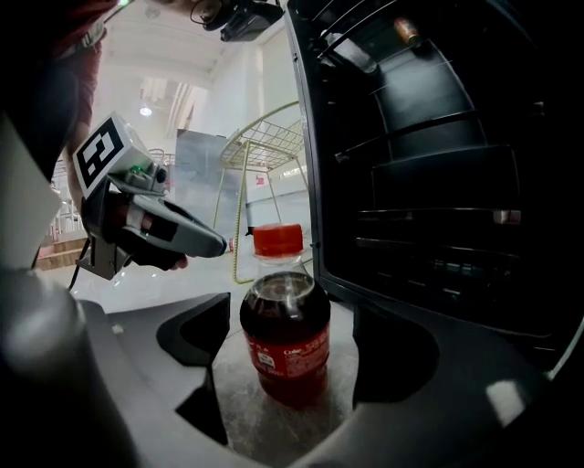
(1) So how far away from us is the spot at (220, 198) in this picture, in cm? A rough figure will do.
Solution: 93
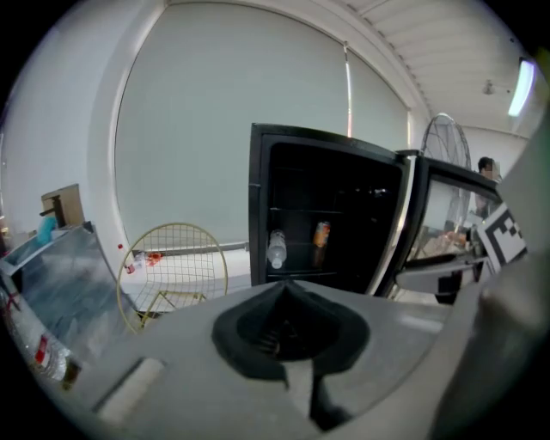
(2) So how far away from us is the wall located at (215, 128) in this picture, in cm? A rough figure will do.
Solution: 60
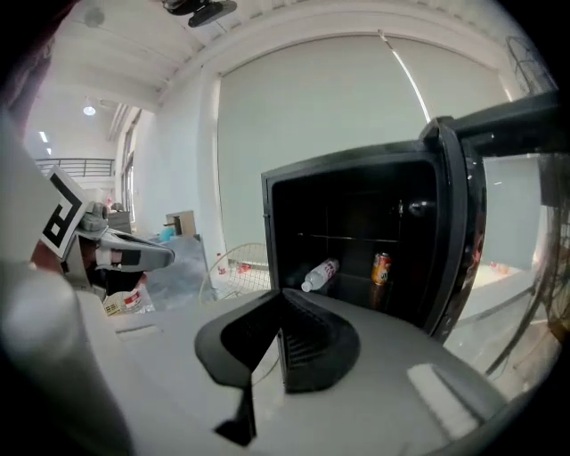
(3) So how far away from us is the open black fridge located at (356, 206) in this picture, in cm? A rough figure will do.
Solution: 46
